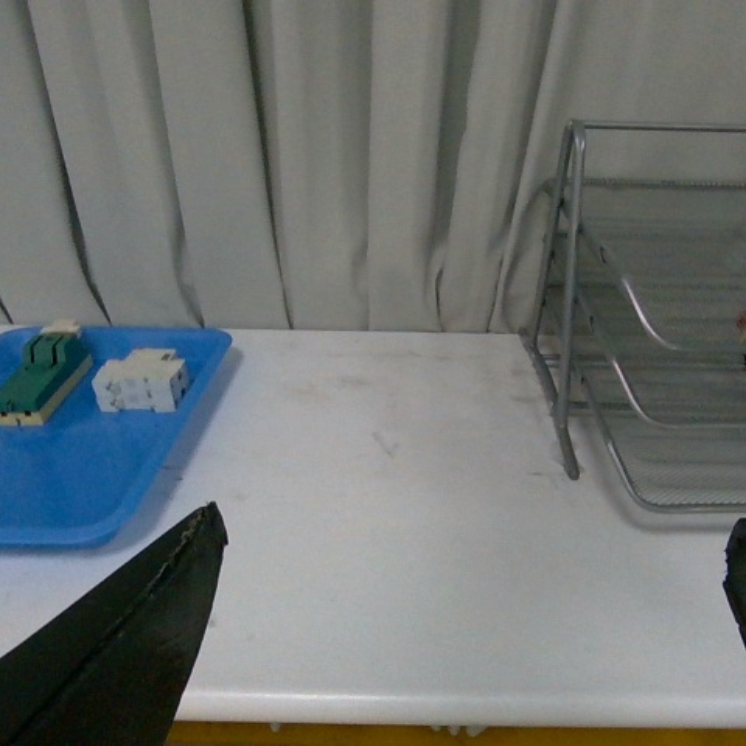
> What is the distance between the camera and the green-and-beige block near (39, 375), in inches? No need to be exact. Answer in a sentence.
Looking through the camera, the green-and-beige block near (39, 375) is about 24 inches away.
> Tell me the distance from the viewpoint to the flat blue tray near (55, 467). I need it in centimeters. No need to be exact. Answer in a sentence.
The flat blue tray near (55, 467) lies at roughly 52 centimeters from the camera.
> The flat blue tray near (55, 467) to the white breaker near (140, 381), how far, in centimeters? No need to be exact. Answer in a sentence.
In the real scene, the flat blue tray near (55, 467) and the white breaker near (140, 381) are separated by 10 centimeters, point to point.
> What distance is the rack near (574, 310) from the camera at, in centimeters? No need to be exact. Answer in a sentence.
The z-distance from the camera to the rack near (574, 310) is 53 centimeters.
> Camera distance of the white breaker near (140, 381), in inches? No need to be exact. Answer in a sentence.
From the viewpoint of this photo, the white breaker near (140, 381) is 23 inches away.
